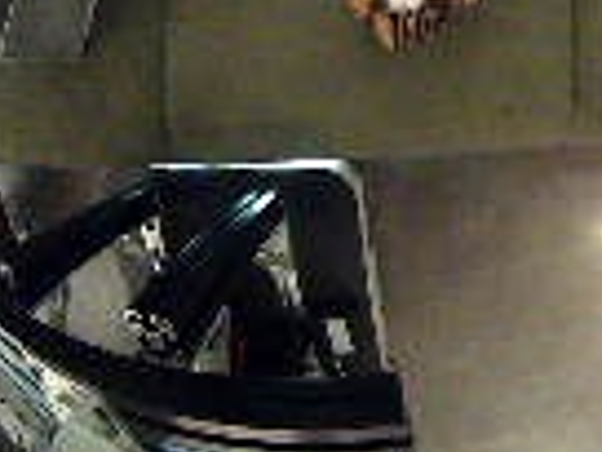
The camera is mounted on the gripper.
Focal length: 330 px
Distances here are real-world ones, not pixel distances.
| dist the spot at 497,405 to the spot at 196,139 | 1355 millimeters. |
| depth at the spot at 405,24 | 270 millimeters. |
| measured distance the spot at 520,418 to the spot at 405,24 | 1563 millimeters. |
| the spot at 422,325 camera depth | 1032 millimeters. |
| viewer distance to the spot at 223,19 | 395 millimeters. |
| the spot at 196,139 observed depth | 461 millimeters. |
